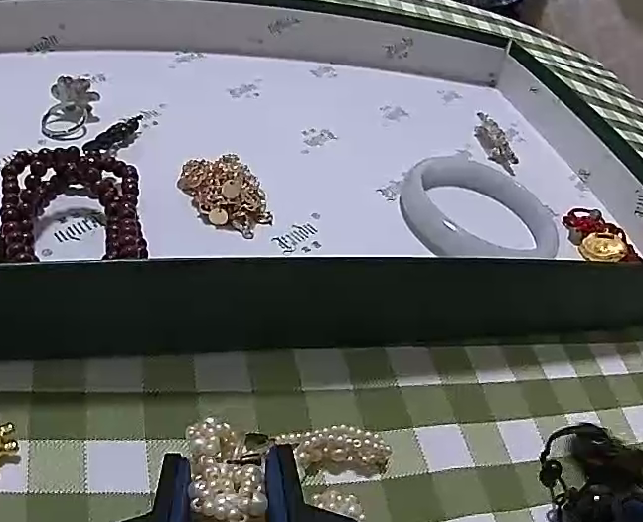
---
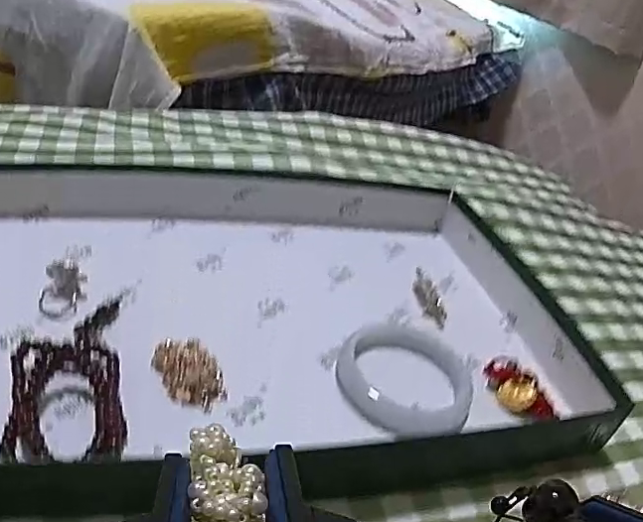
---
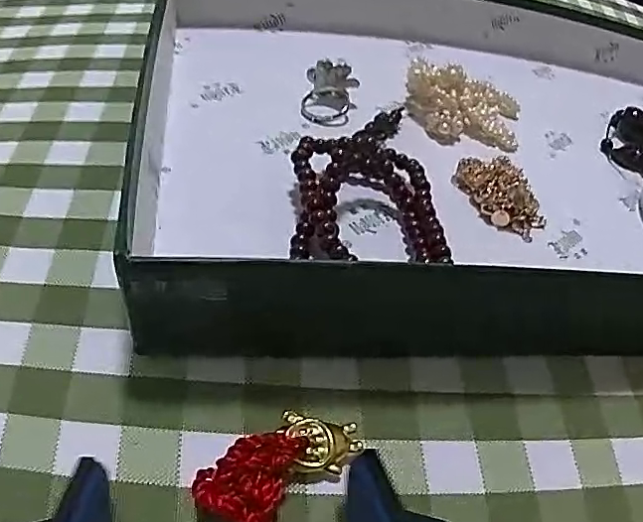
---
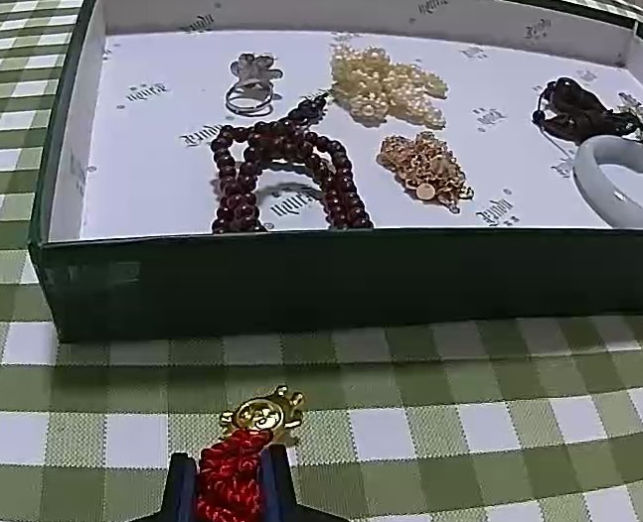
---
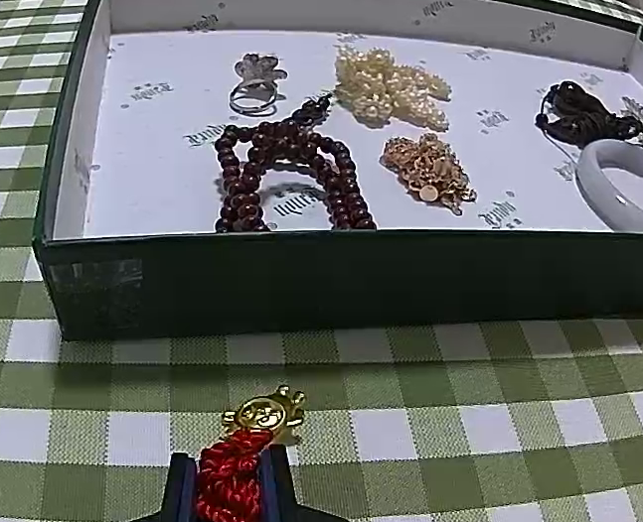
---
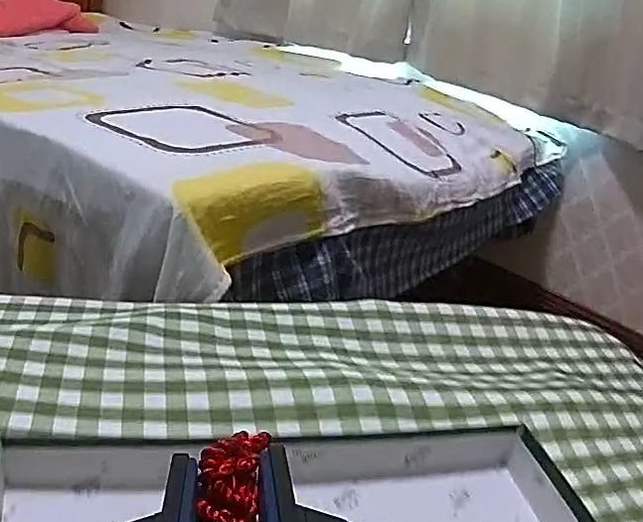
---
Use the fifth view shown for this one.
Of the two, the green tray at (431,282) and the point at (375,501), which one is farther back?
The green tray at (431,282).
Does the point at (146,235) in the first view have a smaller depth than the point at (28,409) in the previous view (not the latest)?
Nope.
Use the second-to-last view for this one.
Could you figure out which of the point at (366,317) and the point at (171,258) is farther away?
The point at (366,317).
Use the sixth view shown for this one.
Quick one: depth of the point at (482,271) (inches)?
About 76 inches.
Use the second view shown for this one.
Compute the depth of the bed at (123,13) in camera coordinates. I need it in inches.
About 22 inches.
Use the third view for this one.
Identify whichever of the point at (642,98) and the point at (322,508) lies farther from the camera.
The point at (642,98).
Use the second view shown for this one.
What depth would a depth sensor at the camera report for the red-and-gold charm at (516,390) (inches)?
About 12 inches.
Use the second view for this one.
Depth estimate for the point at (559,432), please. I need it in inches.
About 10 inches.
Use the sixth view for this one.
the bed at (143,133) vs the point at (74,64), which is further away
The point at (74,64).
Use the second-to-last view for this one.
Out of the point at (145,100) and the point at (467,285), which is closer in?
The point at (467,285).
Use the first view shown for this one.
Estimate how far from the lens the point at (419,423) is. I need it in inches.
About 6 inches.
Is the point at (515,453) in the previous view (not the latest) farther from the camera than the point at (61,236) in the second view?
Nope.
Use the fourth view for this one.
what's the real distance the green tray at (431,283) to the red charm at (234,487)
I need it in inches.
About 3 inches.
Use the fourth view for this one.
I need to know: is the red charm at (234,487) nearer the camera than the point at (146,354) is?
Yep.
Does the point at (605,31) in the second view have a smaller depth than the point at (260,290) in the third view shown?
Nope.
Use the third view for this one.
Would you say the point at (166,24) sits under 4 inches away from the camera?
Nope.
